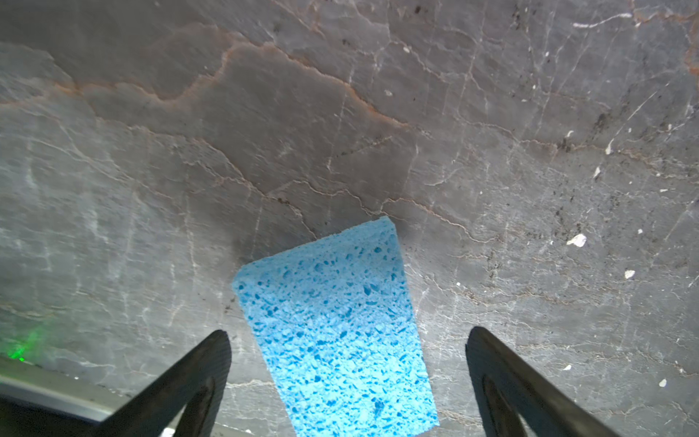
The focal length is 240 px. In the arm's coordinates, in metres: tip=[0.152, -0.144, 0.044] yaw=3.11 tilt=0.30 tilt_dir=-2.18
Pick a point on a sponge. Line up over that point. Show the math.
Sponge: pixel (337, 325)
Where the gripper would land: (338, 311)
Error right in the image ≈ -0.001 m
Error up in the image ≈ -0.006 m
Image right, in the arm's axes = (cos(yaw), sin(yaw)) = (cos(3.11), sin(3.11)) = (-1.000, 0.032)
Image up, in the arm's axes = (-sin(yaw), cos(yaw)) = (-0.032, -1.000)
Move = error right × image right + error up × image up = -0.001 × (-1.000, 0.032) + (-0.006) × (-0.032, -1.000) = (0.001, 0.006) m
New position = tip + move = (0.152, -0.144) + (0.001, 0.006) = (0.153, -0.138) m
Distance to move = √(0.001² + 0.006²) = 0.006 m
Lined up already (within 0.02 m)? 0.006 < 0.02, so yes
